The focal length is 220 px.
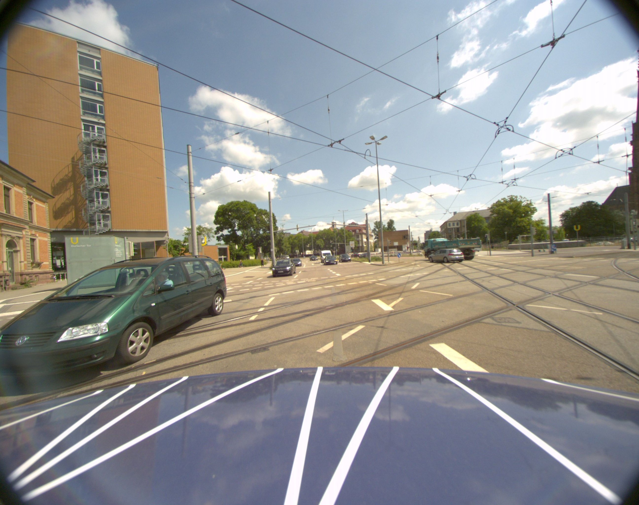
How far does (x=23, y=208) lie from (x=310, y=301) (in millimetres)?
32389

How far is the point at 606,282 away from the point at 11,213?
42276 mm

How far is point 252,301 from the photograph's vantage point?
903 centimetres

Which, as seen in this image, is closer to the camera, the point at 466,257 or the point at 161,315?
the point at 161,315

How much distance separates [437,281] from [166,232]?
4602cm

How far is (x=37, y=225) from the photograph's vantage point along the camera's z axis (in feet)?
82.5

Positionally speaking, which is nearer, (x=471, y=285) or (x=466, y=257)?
(x=471, y=285)

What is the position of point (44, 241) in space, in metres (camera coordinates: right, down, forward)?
(-32.81, -1.60, 26.70)

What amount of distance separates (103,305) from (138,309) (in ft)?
1.58

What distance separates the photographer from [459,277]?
13.8 meters

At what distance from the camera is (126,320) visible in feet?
11.7

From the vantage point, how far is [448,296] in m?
8.16

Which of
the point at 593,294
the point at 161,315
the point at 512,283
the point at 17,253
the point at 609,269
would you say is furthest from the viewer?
the point at 17,253

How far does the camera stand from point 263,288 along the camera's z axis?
1325 centimetres

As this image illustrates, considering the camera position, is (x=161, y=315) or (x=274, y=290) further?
(x=274, y=290)

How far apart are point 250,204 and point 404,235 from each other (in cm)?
4866

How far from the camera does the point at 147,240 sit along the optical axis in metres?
40.1

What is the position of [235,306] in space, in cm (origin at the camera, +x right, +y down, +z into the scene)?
(-317, 189, 830)

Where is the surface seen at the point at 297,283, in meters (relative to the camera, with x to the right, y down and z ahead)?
(-1.41, 1.79, 13.87)

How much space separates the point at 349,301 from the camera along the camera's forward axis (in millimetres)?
8077

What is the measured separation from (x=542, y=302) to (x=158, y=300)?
990cm

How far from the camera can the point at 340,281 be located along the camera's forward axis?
14.1m

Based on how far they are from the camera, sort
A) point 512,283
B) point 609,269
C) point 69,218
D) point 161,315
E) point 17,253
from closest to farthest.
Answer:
point 161,315
point 512,283
point 609,269
point 17,253
point 69,218
